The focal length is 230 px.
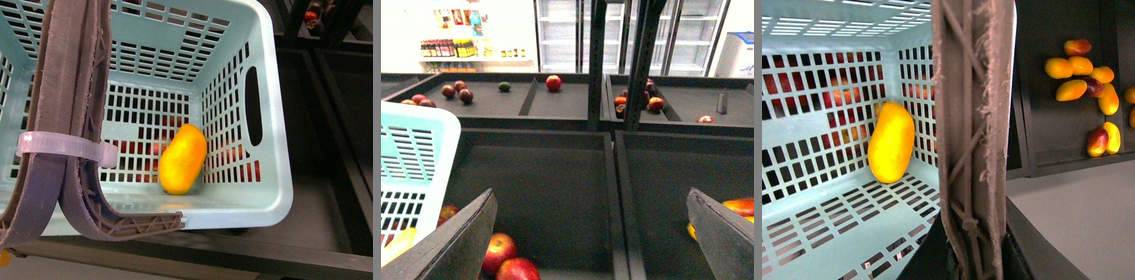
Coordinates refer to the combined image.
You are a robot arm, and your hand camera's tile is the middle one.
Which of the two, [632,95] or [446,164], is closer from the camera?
[446,164]

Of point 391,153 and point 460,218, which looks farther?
point 391,153

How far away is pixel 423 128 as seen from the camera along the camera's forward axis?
335 millimetres

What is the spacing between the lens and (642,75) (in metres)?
0.78

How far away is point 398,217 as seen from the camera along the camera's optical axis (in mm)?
371

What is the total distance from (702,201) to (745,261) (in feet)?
0.08

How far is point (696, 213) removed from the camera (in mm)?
90

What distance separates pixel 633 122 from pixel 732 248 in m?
0.81

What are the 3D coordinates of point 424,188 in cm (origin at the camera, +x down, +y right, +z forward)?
(8.0, -25.4, 40.8)

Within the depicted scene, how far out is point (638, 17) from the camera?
0.72 metres

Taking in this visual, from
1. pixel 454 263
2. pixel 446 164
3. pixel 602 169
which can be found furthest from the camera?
pixel 602 169

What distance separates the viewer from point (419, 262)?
61 millimetres

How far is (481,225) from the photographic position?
0.276ft

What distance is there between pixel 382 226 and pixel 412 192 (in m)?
0.06

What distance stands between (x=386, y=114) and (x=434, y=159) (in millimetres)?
92

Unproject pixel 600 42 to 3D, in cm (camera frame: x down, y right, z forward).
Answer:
(-32.4, 10.5, 74.5)

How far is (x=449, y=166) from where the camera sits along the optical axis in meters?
0.30

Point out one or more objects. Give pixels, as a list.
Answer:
- small dark green fruit (504, 86)
